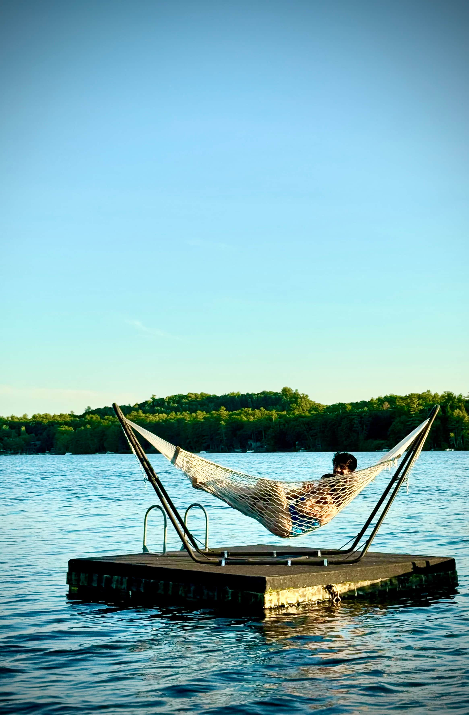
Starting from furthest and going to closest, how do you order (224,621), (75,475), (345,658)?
(75,475) > (224,621) > (345,658)

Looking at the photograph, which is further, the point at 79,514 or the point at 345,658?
the point at 79,514

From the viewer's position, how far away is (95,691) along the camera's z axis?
5.56m

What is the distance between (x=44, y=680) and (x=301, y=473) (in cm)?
4318

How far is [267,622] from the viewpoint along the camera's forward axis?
7.30 metres

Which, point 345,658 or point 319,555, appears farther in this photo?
point 319,555

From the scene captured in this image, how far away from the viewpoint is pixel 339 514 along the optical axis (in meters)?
22.8

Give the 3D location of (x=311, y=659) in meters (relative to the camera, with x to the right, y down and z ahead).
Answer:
(0.58, 2.26, 6.25)

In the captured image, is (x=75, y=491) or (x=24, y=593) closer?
(x=24, y=593)

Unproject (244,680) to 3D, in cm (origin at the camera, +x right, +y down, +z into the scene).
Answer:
(7, 223, 578)

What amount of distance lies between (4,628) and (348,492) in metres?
3.41

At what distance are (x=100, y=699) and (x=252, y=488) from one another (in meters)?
2.71

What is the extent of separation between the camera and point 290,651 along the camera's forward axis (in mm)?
6457

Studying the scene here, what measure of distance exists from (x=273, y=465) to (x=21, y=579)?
5569 centimetres

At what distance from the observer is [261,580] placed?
24.4 ft

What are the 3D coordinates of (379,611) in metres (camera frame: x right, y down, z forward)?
(1.39, 2.44, 8.03)

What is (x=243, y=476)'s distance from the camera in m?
7.66

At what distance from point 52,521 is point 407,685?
15.2 metres

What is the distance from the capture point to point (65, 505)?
25.7 metres

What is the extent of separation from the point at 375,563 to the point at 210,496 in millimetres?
27169

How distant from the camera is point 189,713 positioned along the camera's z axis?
511 centimetres

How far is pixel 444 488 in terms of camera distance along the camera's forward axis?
32938 mm

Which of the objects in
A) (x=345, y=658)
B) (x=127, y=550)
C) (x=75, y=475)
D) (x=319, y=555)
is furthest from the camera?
(x=75, y=475)
